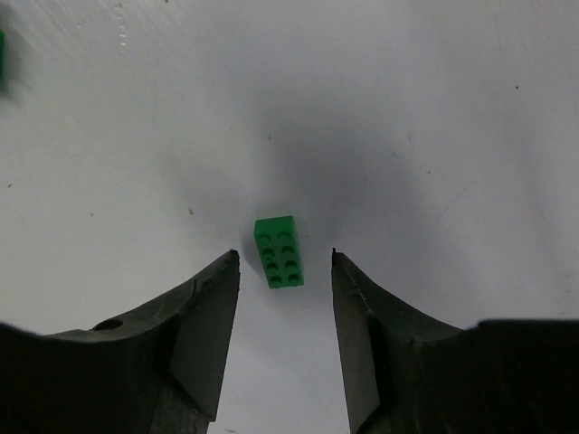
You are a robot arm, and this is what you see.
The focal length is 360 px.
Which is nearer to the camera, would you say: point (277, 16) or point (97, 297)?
point (277, 16)
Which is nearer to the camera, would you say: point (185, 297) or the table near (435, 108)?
point (185, 297)
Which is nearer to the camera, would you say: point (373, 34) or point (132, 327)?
point (132, 327)
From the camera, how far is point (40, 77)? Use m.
0.118 metres
